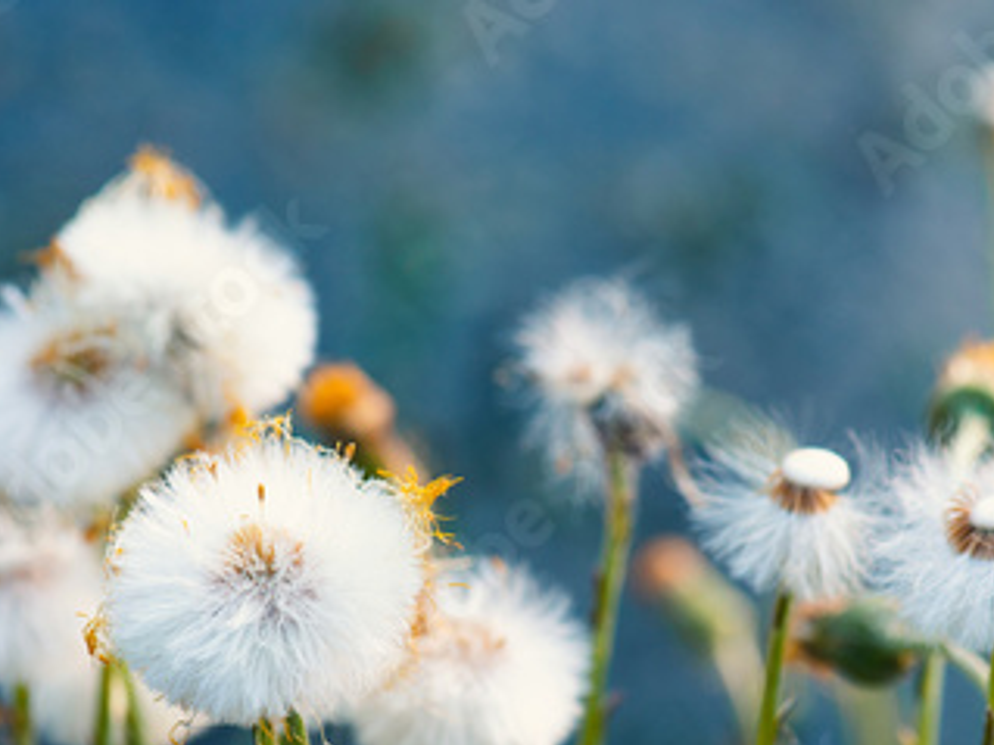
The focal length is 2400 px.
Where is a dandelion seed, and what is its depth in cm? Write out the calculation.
Position in the image: (266, 581)
Opposite edges: (104, 609), (425, 553)
Size in pixels = sqrt((425 - 104)**2 + (609 - 553)**2) = 326 px
Actual size ~ 3.8 cm
Depth = focal length * actual size / size in pixels = 2400 * 3.8 / 326 = 28.0 cm
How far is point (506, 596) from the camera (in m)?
0.346
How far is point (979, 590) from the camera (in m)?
0.288
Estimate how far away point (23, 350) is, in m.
0.340
